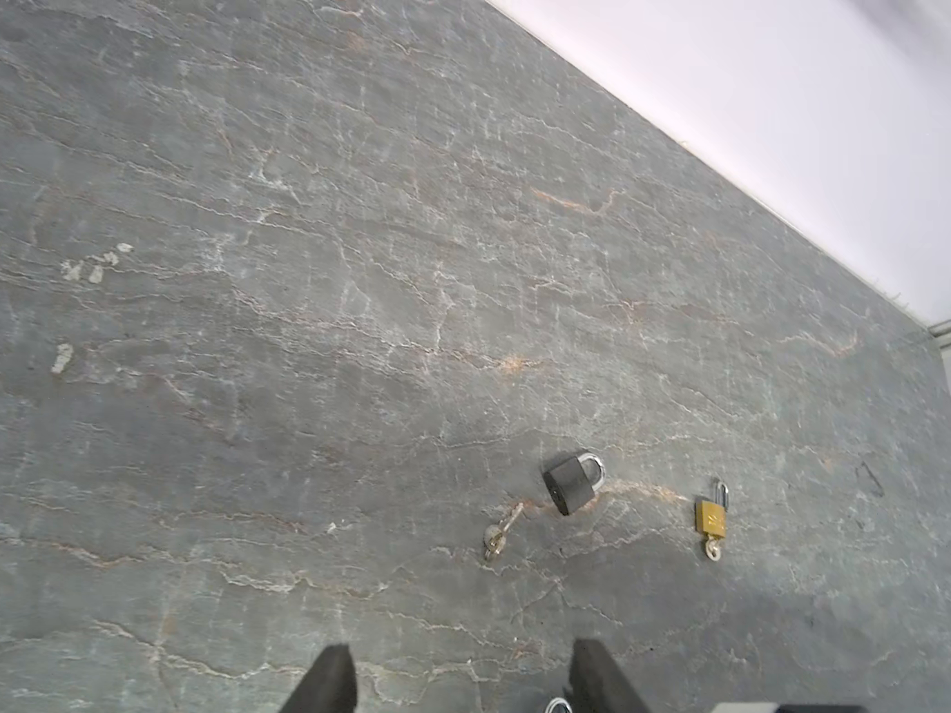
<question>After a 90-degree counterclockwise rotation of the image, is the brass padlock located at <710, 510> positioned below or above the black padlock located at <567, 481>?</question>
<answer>above</answer>
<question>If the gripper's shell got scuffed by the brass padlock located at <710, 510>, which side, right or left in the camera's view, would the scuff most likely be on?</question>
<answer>right</answer>
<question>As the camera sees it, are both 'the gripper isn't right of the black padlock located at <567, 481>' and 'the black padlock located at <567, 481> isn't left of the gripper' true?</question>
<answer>yes</answer>
